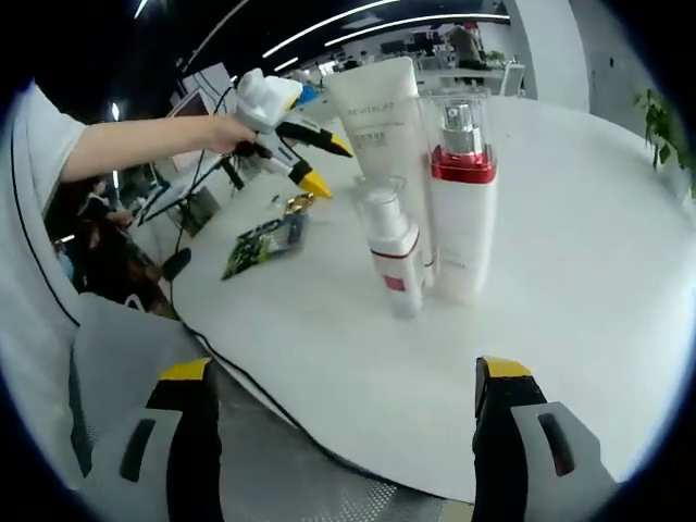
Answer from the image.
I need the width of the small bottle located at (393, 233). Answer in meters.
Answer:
Probably around 0.030 m.
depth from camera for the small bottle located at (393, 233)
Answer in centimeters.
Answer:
Depth: 13.0 cm.
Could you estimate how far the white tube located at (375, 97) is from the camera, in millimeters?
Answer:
The camera is 105 mm from the white tube located at (375, 97).
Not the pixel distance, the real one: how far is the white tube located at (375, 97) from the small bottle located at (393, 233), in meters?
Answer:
Somewhere around 0.081 m.
